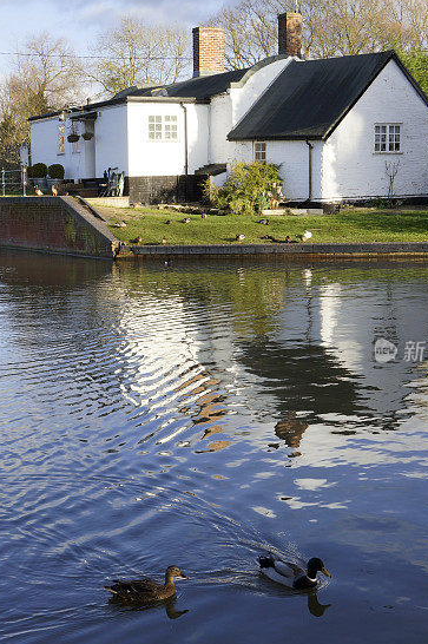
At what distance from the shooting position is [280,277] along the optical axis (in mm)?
26032

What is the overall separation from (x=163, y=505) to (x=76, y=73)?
7136 cm

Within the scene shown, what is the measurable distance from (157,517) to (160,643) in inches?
78.0

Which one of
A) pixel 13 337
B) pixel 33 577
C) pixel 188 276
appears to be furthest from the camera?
pixel 188 276

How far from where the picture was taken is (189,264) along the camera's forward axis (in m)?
30.1

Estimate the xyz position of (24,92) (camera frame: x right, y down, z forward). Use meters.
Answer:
(-14.96, -18.08, 75.70)

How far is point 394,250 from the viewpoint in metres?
30.7

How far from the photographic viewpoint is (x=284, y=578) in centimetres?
633

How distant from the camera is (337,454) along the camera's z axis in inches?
371

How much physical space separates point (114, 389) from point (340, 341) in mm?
4828

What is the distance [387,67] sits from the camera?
137 feet

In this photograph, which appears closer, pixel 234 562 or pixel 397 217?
pixel 234 562

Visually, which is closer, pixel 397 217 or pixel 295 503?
pixel 295 503

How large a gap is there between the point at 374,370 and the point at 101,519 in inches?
259

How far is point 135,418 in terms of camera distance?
10.9 m

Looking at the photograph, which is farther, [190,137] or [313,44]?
[313,44]

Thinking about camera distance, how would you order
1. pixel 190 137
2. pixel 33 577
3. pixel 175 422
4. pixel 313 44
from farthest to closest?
1. pixel 313 44
2. pixel 190 137
3. pixel 175 422
4. pixel 33 577

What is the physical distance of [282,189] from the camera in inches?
1653

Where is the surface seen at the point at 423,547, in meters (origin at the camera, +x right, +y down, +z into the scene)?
(1.57, 1.69, 6.98)

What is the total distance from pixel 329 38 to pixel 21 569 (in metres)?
64.6

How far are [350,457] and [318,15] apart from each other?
209ft

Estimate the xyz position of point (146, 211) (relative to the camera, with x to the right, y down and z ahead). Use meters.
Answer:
(-2.80, -4.60, 39.78)

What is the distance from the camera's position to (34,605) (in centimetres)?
620
